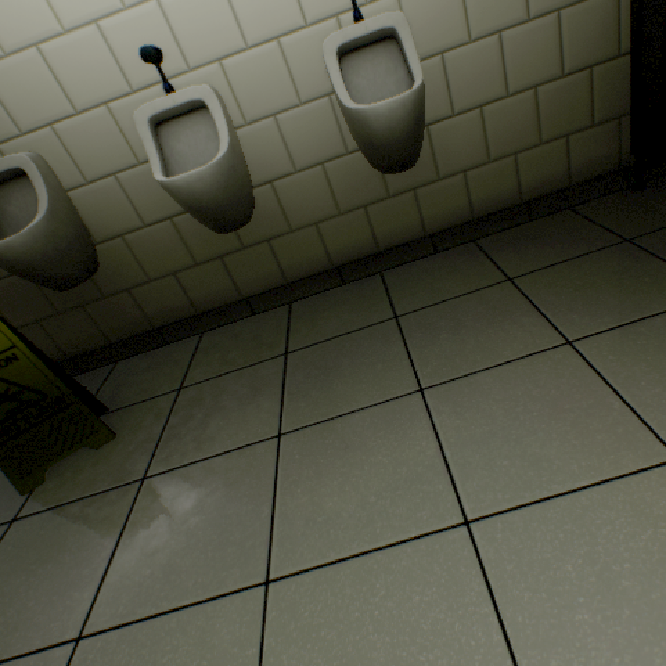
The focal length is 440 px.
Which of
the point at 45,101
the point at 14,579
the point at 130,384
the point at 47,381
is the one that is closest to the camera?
the point at 14,579

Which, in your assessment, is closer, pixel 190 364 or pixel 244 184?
pixel 244 184

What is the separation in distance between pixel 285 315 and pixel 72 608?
4.55ft

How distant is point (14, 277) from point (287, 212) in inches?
53.0

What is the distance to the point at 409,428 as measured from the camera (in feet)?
4.35

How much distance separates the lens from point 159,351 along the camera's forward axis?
2.43 meters

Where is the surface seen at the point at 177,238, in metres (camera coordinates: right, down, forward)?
(-0.73, -0.45, 2.18)

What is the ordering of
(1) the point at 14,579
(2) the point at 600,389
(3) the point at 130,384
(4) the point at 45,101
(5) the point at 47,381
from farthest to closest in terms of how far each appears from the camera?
1. (3) the point at 130,384
2. (4) the point at 45,101
3. (5) the point at 47,381
4. (1) the point at 14,579
5. (2) the point at 600,389

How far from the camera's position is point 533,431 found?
115cm

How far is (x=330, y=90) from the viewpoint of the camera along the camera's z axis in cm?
188

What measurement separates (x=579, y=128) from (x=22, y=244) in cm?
244

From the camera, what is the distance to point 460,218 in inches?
85.5

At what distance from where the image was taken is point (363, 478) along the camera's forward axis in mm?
1236

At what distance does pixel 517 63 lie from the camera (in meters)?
1.83

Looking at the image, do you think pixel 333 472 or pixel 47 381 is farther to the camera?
pixel 47 381

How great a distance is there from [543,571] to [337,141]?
1.78 m

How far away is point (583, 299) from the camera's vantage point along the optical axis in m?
1.52

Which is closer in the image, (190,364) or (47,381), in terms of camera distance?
(47,381)

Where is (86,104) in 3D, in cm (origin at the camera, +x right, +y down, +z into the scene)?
(-99, -93, 189)

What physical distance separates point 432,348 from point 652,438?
75 centimetres

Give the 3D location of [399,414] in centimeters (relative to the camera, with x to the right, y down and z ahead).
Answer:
(22, 26, 139)

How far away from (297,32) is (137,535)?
1890 millimetres

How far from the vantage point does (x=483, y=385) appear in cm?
136
